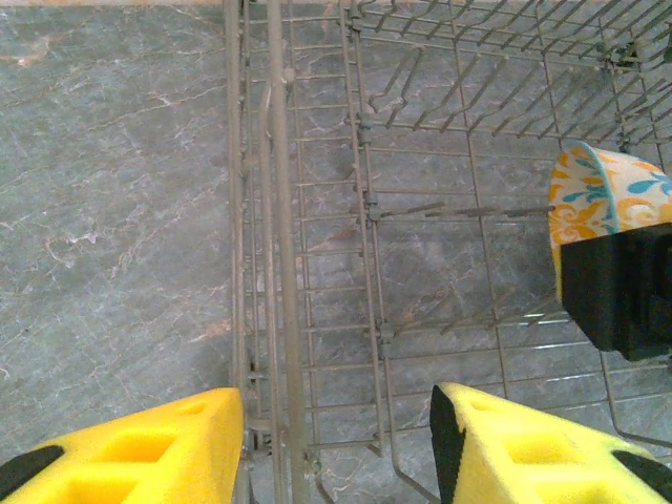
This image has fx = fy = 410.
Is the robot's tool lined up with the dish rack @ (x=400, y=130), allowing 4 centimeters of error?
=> Nope.
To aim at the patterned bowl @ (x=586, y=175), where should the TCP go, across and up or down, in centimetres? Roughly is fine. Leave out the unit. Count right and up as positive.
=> 16, 0
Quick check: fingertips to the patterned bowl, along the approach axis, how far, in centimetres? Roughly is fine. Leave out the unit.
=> 19
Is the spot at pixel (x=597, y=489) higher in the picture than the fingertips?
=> Nope.
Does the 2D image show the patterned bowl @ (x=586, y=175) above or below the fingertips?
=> Above.
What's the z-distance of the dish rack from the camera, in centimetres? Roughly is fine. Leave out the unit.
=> 42
